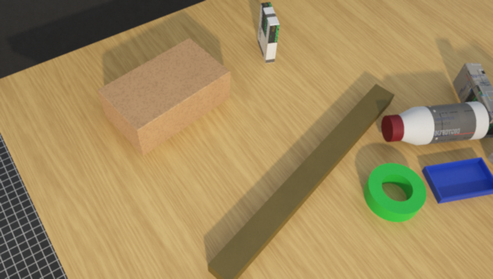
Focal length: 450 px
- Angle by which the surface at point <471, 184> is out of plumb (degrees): 90 degrees
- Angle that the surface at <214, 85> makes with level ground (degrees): 89 degrees
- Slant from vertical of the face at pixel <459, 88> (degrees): 0 degrees
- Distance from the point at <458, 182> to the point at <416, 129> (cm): 7.3 cm
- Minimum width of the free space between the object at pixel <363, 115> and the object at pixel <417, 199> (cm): 3.6 cm
